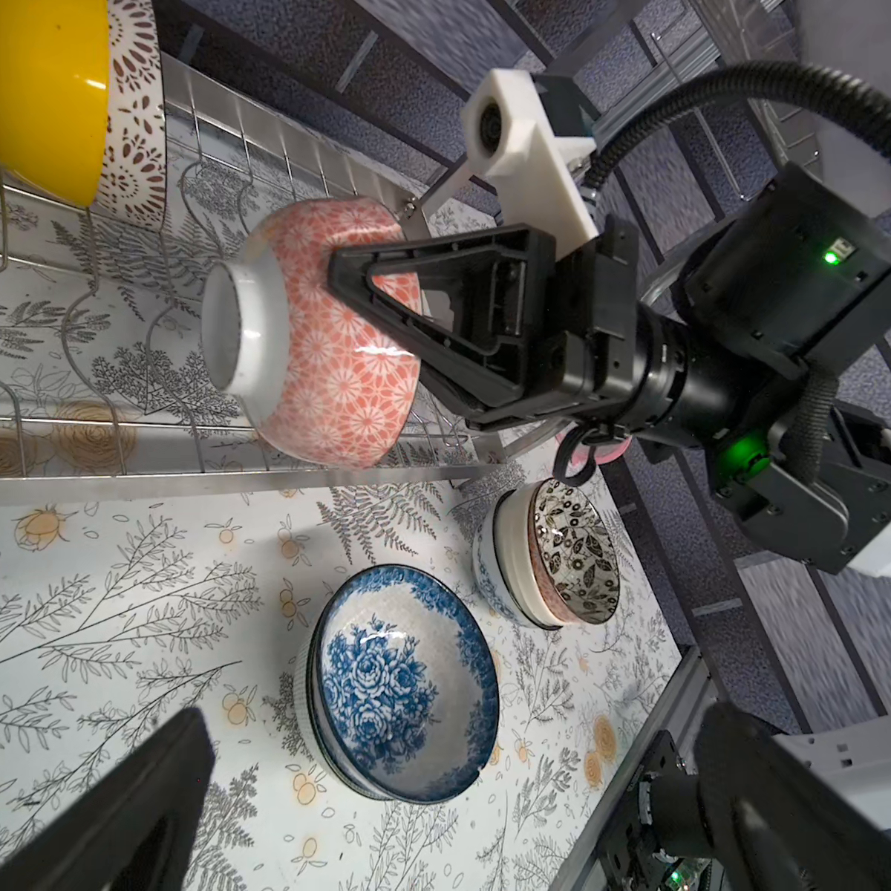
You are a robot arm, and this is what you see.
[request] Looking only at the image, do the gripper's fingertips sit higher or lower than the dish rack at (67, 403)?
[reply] lower
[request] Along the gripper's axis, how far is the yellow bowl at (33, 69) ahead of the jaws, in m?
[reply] 0.196 meters
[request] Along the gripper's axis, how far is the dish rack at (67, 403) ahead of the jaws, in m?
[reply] 0.192 meters
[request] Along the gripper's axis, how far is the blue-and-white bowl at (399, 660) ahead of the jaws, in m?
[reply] 0.168 meters
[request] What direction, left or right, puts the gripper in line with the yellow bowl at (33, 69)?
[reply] left
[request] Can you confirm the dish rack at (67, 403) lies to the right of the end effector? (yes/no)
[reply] no
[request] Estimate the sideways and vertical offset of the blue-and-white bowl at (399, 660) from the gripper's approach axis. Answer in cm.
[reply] left 3.2 centimeters, down 17.6 centimeters
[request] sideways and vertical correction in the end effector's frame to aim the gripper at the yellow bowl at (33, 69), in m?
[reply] left 0.178 meters, up 0.125 meters
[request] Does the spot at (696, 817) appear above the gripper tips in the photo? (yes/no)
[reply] no
